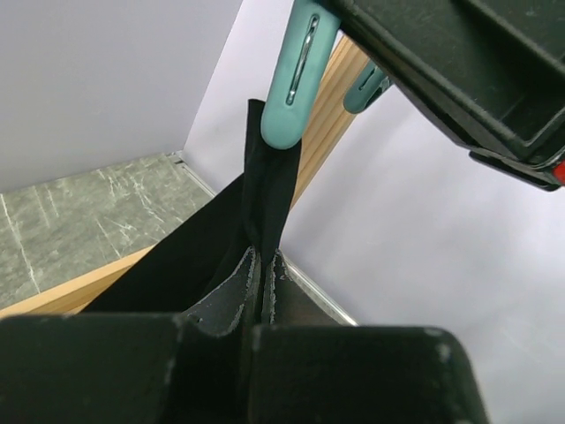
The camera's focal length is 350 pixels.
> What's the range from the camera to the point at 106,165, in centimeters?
66.6 centimeters
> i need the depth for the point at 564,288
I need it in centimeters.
54.4 centimeters
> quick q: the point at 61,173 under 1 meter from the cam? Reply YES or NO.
YES
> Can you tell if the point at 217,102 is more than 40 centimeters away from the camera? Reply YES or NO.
YES
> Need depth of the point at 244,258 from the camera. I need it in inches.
5.2 inches
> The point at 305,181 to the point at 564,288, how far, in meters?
0.488 meters
